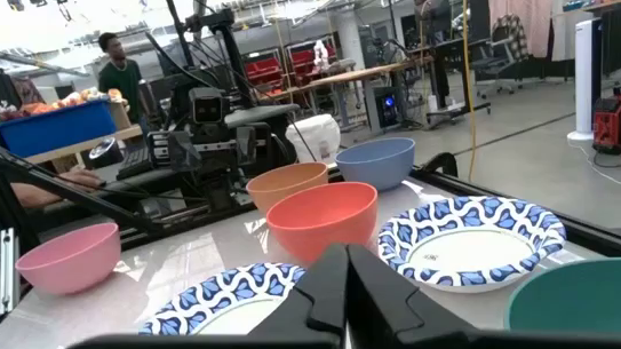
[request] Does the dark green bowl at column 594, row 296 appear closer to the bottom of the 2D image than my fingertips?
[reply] Yes.
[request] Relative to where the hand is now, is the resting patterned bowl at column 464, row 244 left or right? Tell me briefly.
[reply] Right, that's it.
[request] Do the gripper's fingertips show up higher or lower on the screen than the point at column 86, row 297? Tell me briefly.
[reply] In the image, the gripper's fingertips appear higher than the point at column 86, row 297.
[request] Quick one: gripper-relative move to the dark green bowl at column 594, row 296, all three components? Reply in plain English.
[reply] 18.2 centimeters to the right, 9.3 centimeters down and 11.1 centimeters forward in the gripper frame.
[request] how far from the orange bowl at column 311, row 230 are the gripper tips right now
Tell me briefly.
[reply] Around 32.9 centimeters, I'd say.
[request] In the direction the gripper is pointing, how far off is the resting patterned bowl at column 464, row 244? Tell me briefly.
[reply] Roughly 27.0 centimeters.
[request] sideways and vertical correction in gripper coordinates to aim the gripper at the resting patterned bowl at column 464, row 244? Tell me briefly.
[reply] Go 16.4 centimeters to the right and 13.7 centimeters down.
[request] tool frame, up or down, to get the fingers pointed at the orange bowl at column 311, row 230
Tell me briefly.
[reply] The gripper should go down.
